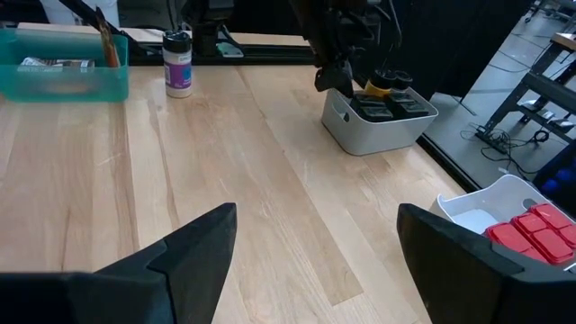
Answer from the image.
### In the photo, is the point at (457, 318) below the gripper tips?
Yes.

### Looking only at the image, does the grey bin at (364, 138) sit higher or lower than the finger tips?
In the image, the grey bin at (364, 138) appears higher than the finger tips.

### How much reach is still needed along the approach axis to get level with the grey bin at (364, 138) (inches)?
Looks like 15.6 inches.

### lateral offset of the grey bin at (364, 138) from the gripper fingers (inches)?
4.7 inches right, roughly.

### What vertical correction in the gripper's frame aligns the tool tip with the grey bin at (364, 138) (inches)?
You'd move 3.2 inches down.

